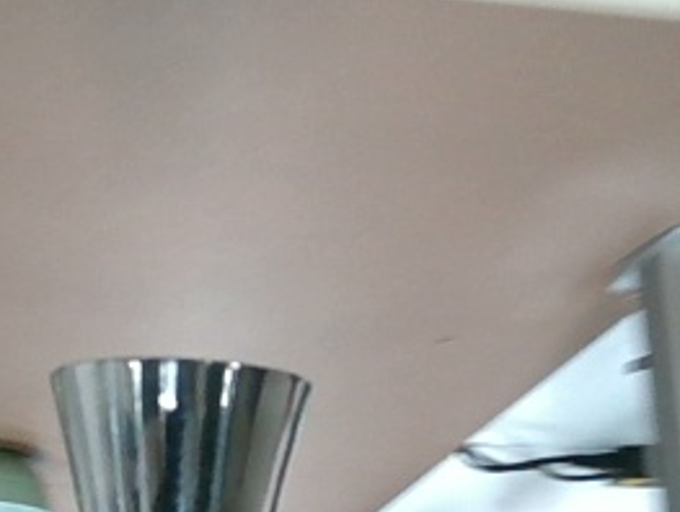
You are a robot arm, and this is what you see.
The spot at (513, 164) lies at roughly 0.46 meters from the camera.
From where the picture was taken, the spot at (456, 510) is about 1.26 meters away.
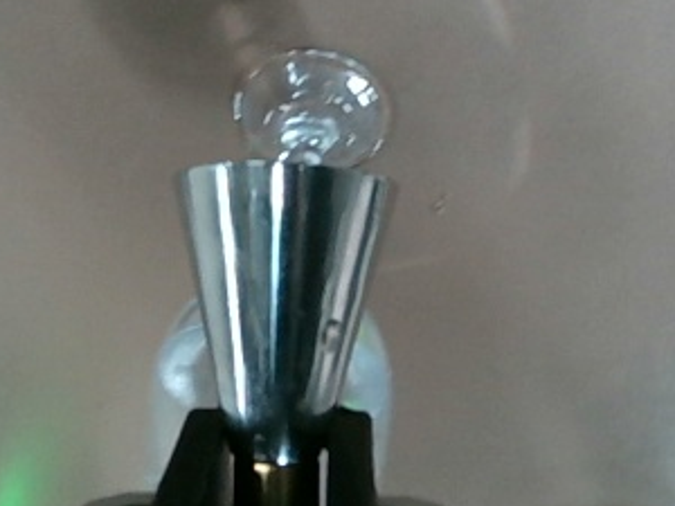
The spot at (550, 64) lies at roughly 0.35 meters from the camera.
From where the picture was taken, the spot at (363, 250) is about 0.14 meters away.
